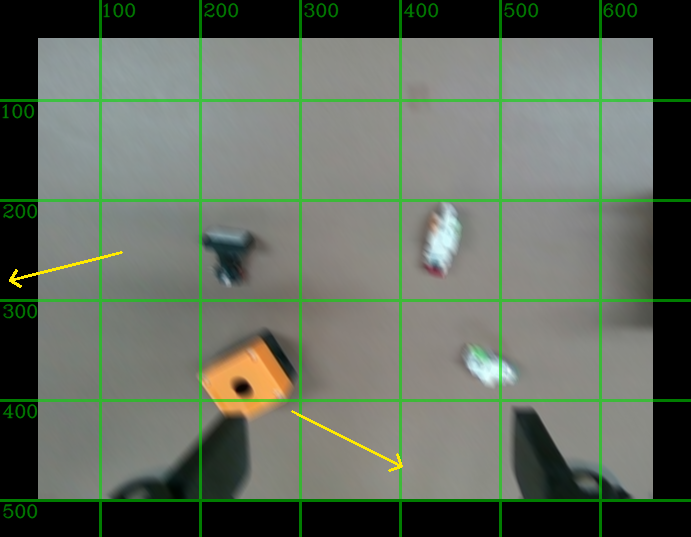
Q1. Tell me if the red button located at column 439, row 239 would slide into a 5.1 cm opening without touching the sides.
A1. Yes.

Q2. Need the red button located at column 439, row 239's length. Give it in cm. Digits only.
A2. 8.3

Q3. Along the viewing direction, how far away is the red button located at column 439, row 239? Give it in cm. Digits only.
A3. 52.6

